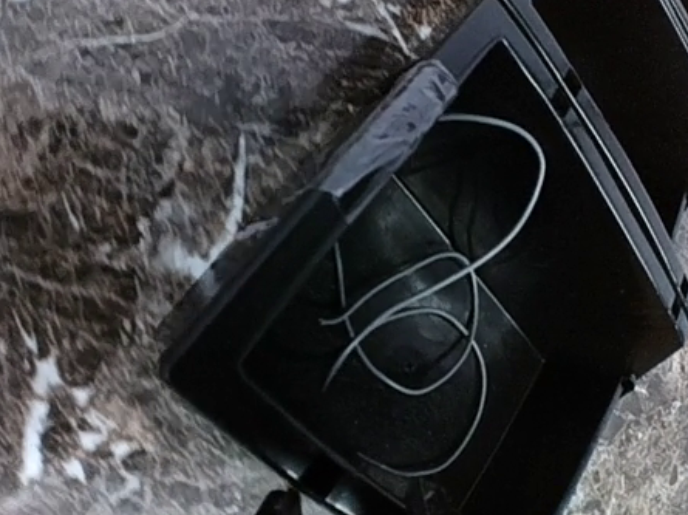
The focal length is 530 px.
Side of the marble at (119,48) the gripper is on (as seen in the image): right
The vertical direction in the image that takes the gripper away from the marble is down.
